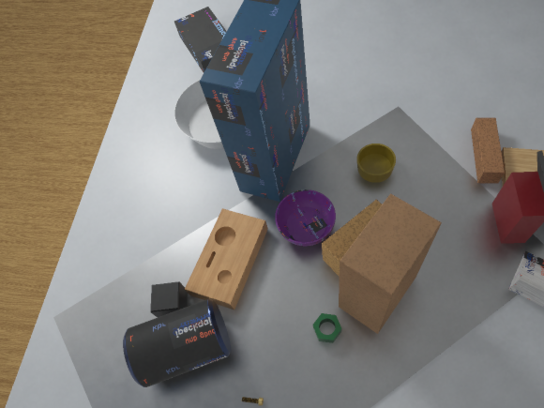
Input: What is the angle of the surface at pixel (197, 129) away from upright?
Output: around 90°
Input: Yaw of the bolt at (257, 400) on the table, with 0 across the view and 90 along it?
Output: around 9°
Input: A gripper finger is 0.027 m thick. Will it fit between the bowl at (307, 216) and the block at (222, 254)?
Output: nope
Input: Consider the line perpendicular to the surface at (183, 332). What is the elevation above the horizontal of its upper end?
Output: around 86°
